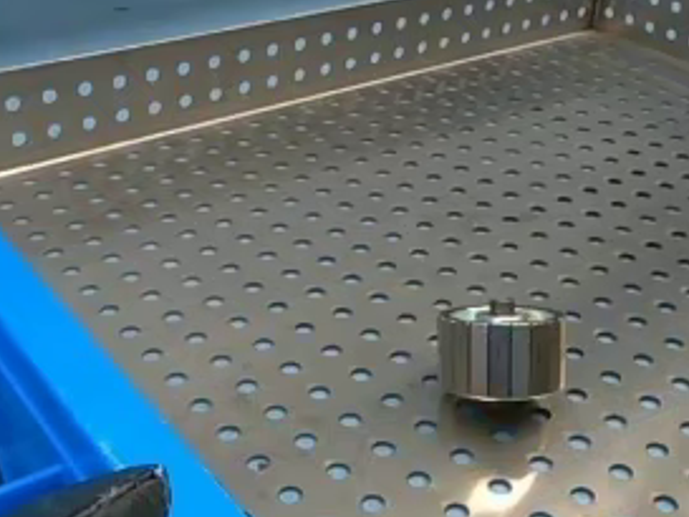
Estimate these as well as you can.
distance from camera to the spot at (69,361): 200 mm
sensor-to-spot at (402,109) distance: 487 mm
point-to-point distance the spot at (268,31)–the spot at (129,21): 138 mm
